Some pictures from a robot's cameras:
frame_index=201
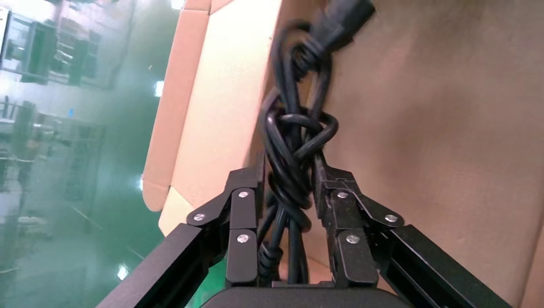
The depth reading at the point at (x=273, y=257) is 15.4 centimetres.
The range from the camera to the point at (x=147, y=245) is 38.7 centimetres.
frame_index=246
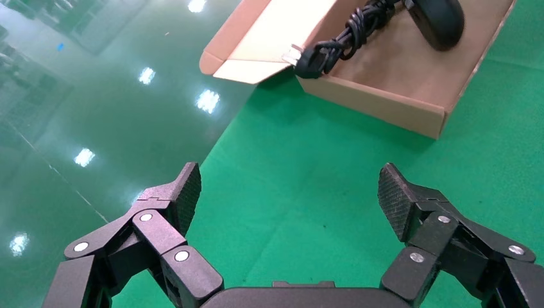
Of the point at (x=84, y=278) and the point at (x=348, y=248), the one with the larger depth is the point at (x=348, y=248).
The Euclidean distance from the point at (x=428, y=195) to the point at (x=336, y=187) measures 20.0 centimetres.
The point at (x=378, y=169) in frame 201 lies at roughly 21.3 centimetres from the camera.
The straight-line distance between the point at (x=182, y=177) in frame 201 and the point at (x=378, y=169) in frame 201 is 23.5 centimetres.
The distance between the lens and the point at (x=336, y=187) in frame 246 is 32.2 centimetres.
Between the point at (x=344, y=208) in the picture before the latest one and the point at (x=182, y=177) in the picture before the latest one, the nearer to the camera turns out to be the point at (x=344, y=208) in the picture before the latest one.
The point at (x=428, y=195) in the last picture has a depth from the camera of 12.3 centimetres.
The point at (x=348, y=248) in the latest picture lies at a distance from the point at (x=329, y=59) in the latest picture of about 20.7 centimetres.
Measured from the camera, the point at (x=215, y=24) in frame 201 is 33.7 centimetres away.
